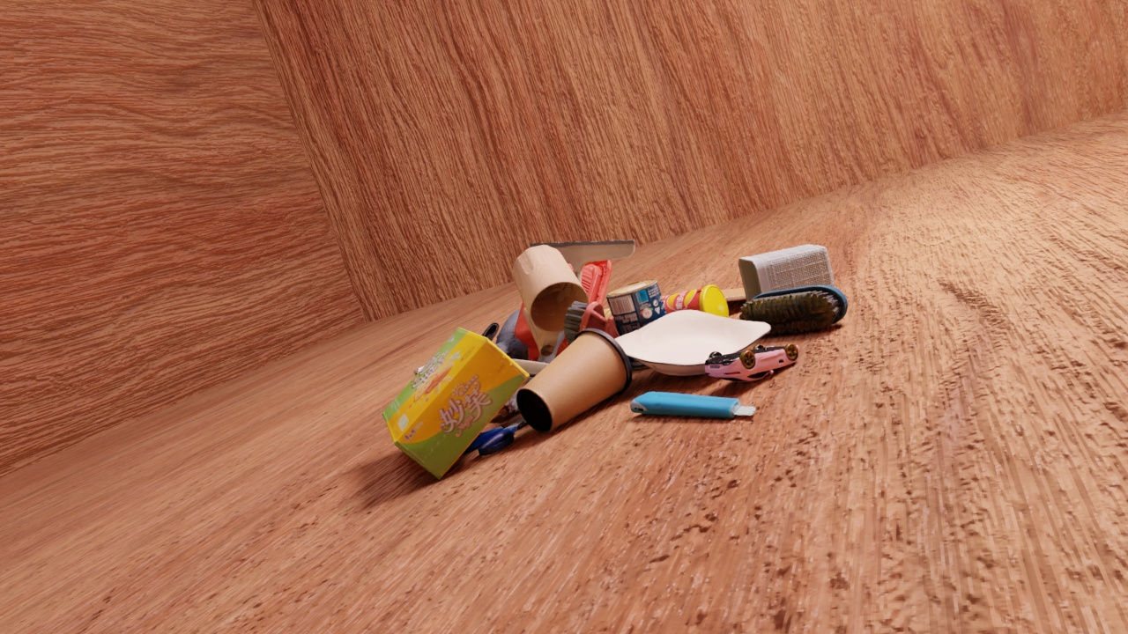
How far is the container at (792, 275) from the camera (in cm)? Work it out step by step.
Edge pixels: (741, 277), (831, 262)
Real span across the view: about 13.3 cm
Apparent span = sqrt((831 - 741)^2 + (277 - 262)^2) = 91 px
Focal length: about 810 px
Depth = focal length * real span / apparent span = 810 * 13.3 / 91 = 118.4 cm
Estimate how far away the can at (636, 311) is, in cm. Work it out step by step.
Edge pixels: (612, 315), (662, 297)
Real span across the view: about 7.4 cm
Apparent span = sqrt((662 - 612)^2 + (315 - 297)^2) = 53 px
Depth = focal length * real span / apparent span = 810 * 7.4 / 53 = 113.1 cm
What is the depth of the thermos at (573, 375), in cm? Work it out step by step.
Edge pixels: (530, 426), (619, 345)
Real span across the view: about 14.6 cm
Apparent span = sqrt((619 - 530)^2 + (426 - 345)^2) = 120 px
Depth = focal length * real span / apparent span = 810 * 14.6 / 120 = 98.5 cm
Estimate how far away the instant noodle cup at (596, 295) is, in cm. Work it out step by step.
Edge pixels: (514, 332), (611, 274)
Real span across the view: about 17.9 cm
Apparent span = sqrt((611 - 514)^2 + (332 - 274)^2) = 113 px
Depth = focal length * real span / apparent span = 810 * 17.9 / 113 = 128.3 cm
